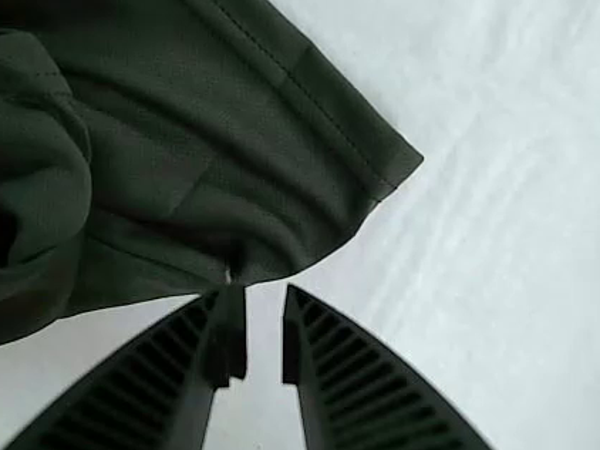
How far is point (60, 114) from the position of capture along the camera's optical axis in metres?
0.165

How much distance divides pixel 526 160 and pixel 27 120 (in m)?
0.147

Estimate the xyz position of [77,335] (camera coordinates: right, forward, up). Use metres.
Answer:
(-0.078, 0.223, -0.039)

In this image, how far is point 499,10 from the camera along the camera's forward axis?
0.188 m

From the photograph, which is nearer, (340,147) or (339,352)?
(339,352)

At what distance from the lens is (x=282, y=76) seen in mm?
186

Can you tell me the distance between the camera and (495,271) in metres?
0.219

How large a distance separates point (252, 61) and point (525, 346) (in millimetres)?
136

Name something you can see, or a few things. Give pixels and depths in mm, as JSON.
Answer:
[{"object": "dark green shirt", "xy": [36, 114], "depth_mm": 162}]

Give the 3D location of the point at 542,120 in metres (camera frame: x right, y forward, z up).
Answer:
(0.074, 0.200, 0.032)

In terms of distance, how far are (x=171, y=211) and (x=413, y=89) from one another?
0.082m

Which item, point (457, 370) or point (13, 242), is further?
point (457, 370)

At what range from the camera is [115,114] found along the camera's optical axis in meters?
0.183

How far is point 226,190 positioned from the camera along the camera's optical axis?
193 mm

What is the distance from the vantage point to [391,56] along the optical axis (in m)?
0.192

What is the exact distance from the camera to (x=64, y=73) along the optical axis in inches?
7.02

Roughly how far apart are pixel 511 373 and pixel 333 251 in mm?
84

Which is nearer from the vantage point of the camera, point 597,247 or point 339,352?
point 339,352
